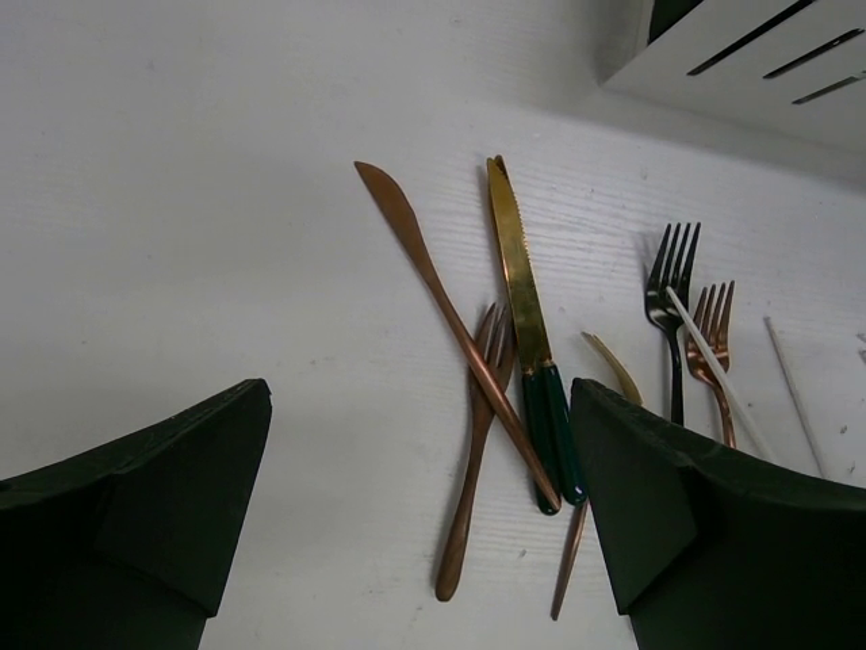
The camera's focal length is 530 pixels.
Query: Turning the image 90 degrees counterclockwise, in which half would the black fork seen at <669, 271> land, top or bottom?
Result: top
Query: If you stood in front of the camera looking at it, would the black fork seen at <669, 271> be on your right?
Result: no
